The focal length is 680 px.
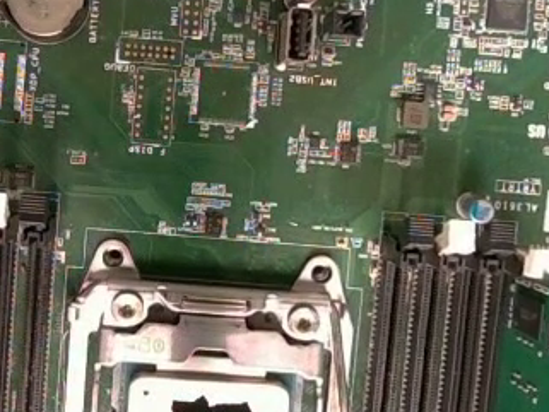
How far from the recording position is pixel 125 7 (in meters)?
0.173

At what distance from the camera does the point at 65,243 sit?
176 millimetres

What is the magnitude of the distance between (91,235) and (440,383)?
0.335 feet

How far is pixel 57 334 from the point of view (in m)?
0.177

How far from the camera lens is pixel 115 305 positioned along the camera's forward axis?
17.4 centimetres

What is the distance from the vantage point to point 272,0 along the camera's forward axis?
0.587 ft

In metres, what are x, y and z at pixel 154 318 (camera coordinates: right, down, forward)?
(-0.032, 0.030, 0.178)

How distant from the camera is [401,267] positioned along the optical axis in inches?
7.28

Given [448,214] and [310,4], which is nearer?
[310,4]

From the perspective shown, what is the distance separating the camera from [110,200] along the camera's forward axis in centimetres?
17.7

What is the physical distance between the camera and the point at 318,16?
0.180 m

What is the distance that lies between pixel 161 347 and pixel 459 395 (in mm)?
82

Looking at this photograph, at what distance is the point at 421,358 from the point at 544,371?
0.031 meters

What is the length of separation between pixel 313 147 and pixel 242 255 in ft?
0.114

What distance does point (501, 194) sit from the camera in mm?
195

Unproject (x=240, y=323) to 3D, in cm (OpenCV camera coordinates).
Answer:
(-0.9, 3.1, 18.0)

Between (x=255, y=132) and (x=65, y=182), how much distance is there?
5.3 centimetres

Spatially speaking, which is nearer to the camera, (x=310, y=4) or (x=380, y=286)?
(x=310, y=4)

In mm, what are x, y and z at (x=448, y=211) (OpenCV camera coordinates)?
(46, 1, 193)

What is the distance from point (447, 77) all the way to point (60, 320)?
123 mm
